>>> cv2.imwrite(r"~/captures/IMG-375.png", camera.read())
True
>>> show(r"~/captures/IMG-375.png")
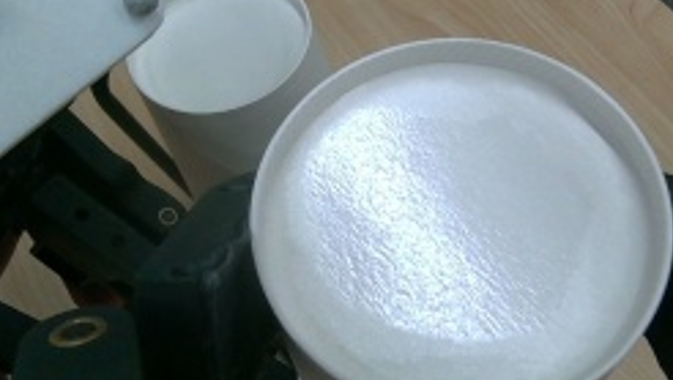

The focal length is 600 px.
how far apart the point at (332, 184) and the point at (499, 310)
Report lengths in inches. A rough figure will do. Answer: roughly 1 inch
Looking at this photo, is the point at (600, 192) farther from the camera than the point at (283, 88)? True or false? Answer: false
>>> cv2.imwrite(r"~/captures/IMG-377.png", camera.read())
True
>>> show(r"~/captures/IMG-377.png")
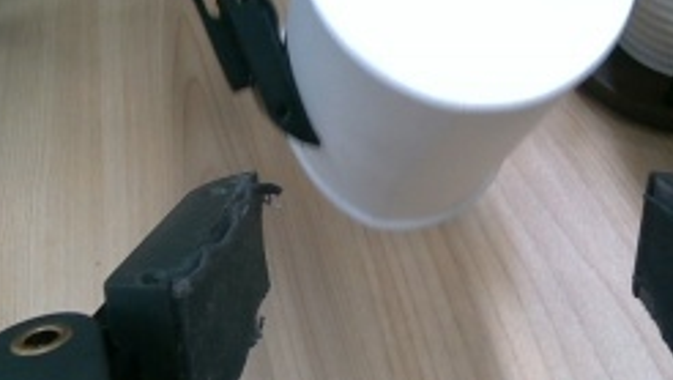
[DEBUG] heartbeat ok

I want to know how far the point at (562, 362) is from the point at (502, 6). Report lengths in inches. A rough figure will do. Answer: roughly 5 inches
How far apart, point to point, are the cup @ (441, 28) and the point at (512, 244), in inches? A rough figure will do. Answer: roughly 4 inches
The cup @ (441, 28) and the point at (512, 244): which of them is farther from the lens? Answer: the point at (512, 244)
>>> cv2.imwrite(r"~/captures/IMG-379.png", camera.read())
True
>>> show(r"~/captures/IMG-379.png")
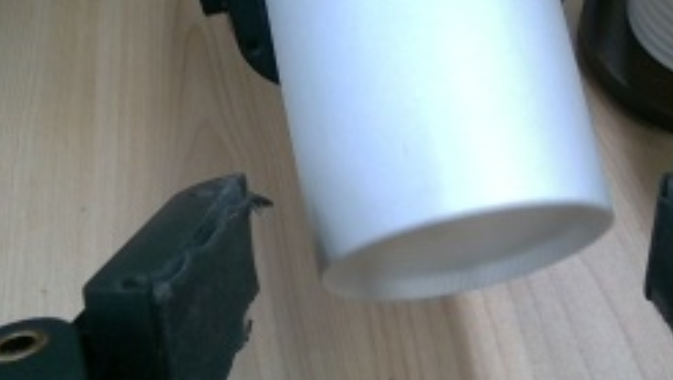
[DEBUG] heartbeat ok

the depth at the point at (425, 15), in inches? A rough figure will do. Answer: roughly 4 inches
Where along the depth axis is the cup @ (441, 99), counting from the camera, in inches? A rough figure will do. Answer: roughly 4 inches
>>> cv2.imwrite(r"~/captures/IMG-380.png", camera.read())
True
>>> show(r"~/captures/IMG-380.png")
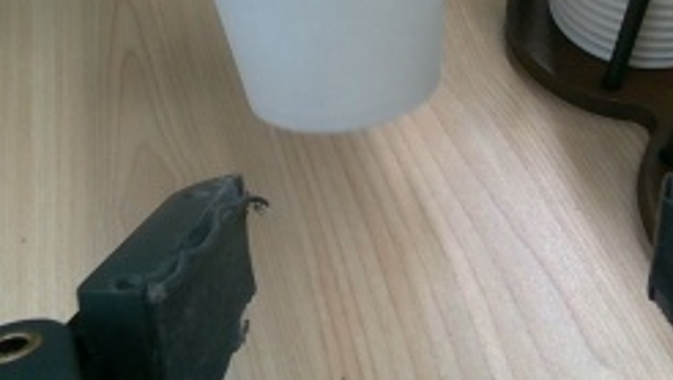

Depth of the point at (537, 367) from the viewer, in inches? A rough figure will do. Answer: roughly 7 inches
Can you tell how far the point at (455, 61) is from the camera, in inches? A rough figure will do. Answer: roughly 10 inches
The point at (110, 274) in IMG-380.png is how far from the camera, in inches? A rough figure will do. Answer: roughly 3 inches
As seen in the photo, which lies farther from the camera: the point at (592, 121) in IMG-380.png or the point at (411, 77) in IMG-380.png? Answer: the point at (592, 121) in IMG-380.png
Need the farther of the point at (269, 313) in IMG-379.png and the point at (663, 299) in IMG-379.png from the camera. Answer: the point at (269, 313) in IMG-379.png
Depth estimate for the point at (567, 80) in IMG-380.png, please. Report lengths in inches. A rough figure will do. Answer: roughly 9 inches
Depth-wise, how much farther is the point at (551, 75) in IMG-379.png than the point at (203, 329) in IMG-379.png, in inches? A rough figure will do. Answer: roughly 1 inch
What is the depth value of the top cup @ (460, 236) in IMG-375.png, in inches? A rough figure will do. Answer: roughly 3 inches
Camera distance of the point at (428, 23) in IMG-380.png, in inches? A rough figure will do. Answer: roughly 5 inches
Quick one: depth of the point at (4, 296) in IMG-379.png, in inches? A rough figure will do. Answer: roughly 9 inches
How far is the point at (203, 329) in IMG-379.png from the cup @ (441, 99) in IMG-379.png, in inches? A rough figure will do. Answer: roughly 2 inches
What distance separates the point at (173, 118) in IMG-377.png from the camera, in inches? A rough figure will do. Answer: roughly 11 inches
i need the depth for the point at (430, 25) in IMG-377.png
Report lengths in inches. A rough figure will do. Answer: roughly 4 inches
